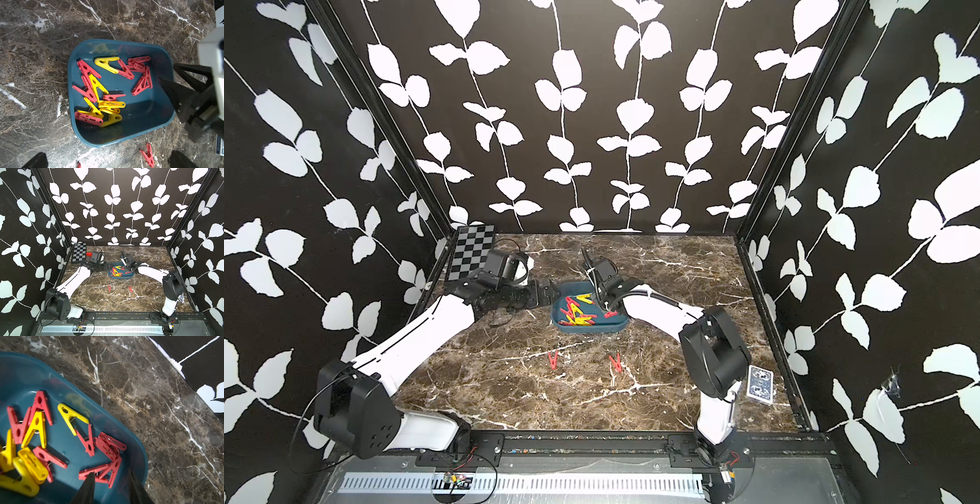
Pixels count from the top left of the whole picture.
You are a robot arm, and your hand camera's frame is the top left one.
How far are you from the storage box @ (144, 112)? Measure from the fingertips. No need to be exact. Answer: approximately 10 inches
